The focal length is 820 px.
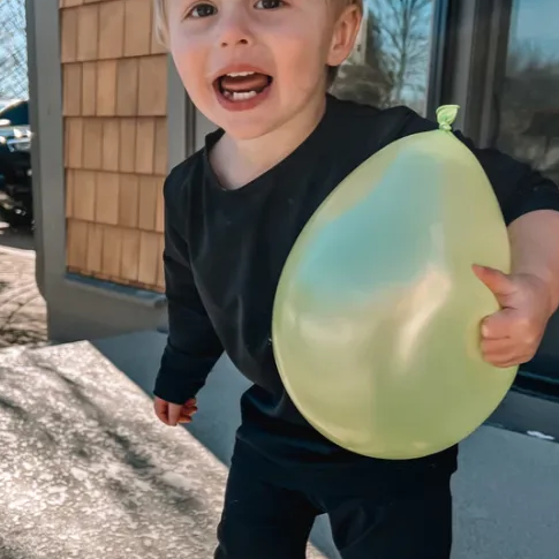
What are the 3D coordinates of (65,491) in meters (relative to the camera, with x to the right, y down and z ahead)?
(-0.56, 0.55, 2.06)

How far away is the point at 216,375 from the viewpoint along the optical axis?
3033 millimetres

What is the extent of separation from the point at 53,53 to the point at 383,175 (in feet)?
12.8

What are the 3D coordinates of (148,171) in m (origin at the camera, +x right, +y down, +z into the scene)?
(-0.63, -0.51, 3.97)

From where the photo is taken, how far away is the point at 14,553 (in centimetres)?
175

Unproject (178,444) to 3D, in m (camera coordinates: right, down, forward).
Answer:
(-0.30, 0.49, 2.38)

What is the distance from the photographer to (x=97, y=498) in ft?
6.65

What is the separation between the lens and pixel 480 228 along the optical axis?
91 centimetres

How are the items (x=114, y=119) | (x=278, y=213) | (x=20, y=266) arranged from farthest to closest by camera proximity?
(x=20, y=266)
(x=114, y=119)
(x=278, y=213)

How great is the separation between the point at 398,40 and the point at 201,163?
193 centimetres

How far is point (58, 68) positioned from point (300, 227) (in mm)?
3719

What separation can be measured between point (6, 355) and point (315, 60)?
247 cm

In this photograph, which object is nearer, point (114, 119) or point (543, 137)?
point (543, 137)

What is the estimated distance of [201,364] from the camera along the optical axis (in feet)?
4.46

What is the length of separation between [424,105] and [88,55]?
6.75 ft

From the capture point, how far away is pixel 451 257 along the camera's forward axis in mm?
879

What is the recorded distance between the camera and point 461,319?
88 centimetres

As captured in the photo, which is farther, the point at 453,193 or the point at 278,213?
the point at 278,213

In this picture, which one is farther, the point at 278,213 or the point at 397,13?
the point at 397,13

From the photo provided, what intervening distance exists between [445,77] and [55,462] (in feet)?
5.84

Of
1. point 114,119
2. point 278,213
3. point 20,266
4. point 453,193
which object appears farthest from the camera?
point 20,266

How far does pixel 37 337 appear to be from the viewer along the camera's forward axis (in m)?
5.16

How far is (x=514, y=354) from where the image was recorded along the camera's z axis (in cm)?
88
